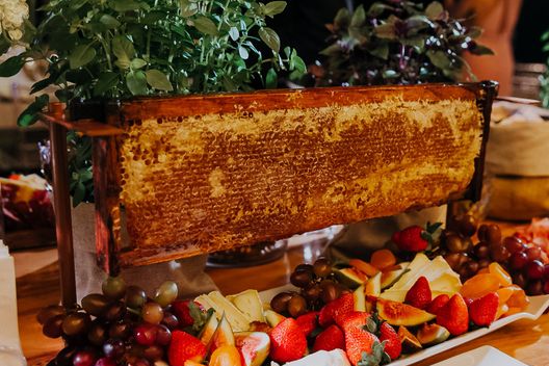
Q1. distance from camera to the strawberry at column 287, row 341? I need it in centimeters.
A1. Approximately 84.7 centimetres

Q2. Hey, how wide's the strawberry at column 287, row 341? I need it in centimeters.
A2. Approximately 3.2 centimetres

